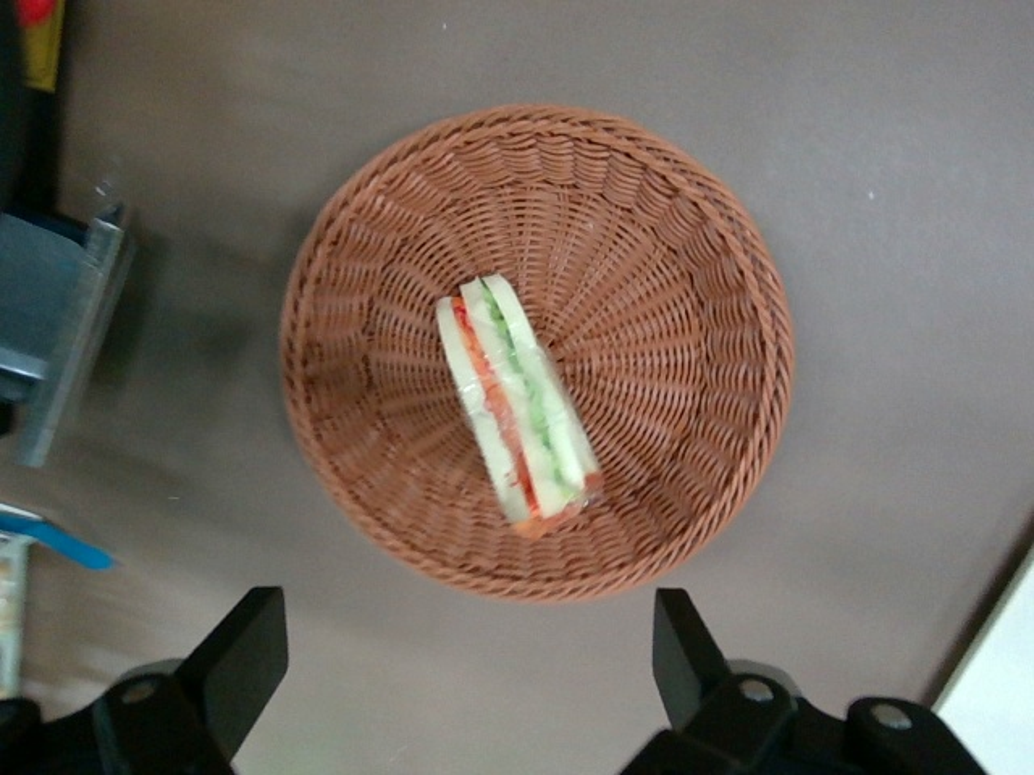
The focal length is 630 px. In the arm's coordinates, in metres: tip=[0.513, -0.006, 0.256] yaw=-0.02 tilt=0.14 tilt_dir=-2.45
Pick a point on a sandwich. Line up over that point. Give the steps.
Sandwich: at (540, 460)
Where the gripper would land: (528, 420)
Gap right in the image ≈ 0.006 m
Gap up in the image ≈ -0.017 m
Image right, in the arm's axes = (cos(yaw), sin(yaw)) = (cos(-0.02), sin(-0.02)) = (1.000, -0.020)
Image up, in the arm's axes = (-sin(yaw), cos(yaw)) = (0.020, 1.000)
Move = gap right × image right + gap up × image up = 0.006 × (1.000, -0.020) + (-0.017) × (0.020, 1.000) = (0.006, -0.017) m
New position = tip + move = (0.513, -0.006) + (0.006, -0.017) = (0.519, -0.023) m
Length of the move = √(0.006² + (-0.017)²) = 0.018 m
Lined up to begin with (within 0.02 m)? 0.018 < 0.02, so yes
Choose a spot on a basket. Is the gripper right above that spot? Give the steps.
Basket: at (637, 265)
Where the gripper would land: (528, 420)
Gap right in the image ≈ 0.058 m
Gap up in the image ≈ 0.072 m
Image right, in the arm's axes = (cos(yaw), sin(yaw)) = (cos(-0.02), sin(-0.02)) = (1.000, -0.020)
Image up, in the arm's axes = (-sin(yaw), cos(yaw)) = (0.020, 1.000)
Move = gap right × image right + gap up × image up = 0.058 × (1.000, -0.020) + 0.072 × (0.020, 1.000) = (0.059, 0.071) m
New position = tip + move = (0.513, -0.006) + (0.059, 0.071) = (0.572, 0.065) m
Length of the move = √(0.059² + 0.071²) = 0.092 m
Lined up (within 0.02 m)? 0.092 ≥ 0.02, so no
